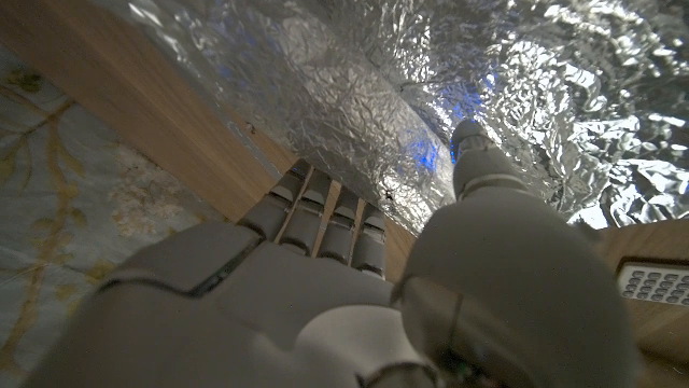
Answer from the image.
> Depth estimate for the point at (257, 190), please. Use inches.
13.3 in
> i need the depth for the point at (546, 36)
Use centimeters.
10.2 cm
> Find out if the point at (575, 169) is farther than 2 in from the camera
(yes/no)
yes
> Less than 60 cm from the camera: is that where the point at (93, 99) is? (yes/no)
yes
